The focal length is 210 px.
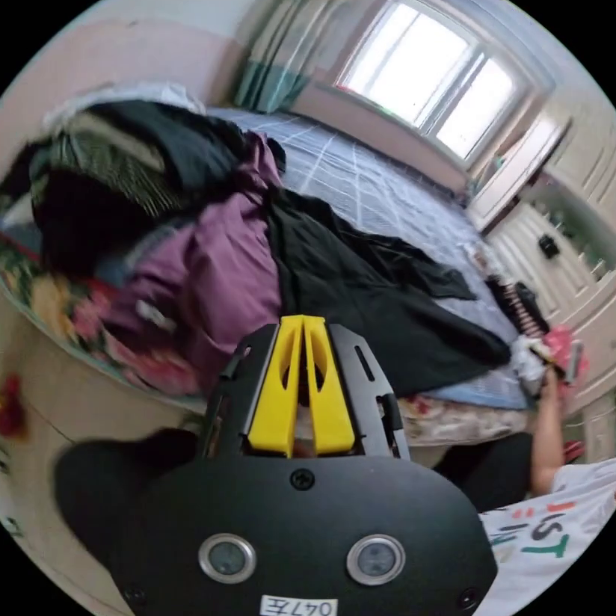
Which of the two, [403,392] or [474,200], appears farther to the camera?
[474,200]

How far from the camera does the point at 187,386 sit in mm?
192

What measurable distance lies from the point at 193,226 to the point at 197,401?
0.220 meters

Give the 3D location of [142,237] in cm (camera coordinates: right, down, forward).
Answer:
(-22.4, -9.9, 22.4)

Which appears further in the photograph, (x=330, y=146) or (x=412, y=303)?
(x=330, y=146)

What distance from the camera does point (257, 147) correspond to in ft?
1.179

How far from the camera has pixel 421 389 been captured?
28.4 centimetres

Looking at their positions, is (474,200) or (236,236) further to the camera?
(474,200)

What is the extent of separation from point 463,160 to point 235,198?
2.423m

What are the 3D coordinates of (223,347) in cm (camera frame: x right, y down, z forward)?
(-6.4, 2.9, 15.0)

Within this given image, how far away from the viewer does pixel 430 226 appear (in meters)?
0.873

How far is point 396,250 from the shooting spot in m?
0.515

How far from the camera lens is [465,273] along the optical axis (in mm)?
716

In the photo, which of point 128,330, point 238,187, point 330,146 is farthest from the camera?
point 330,146

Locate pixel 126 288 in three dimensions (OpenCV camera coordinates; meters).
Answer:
(-0.174, -0.020, 0.157)

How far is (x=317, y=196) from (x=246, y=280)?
1.424 ft

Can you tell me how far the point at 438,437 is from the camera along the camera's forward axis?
0.282 meters

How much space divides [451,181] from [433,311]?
6.864 ft

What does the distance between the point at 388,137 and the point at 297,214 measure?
6.143 feet

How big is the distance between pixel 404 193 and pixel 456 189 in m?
1.282

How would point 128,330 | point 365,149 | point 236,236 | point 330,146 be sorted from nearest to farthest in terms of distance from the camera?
1. point 128,330
2. point 236,236
3. point 330,146
4. point 365,149

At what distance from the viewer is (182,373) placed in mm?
187

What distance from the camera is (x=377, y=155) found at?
149.8 cm
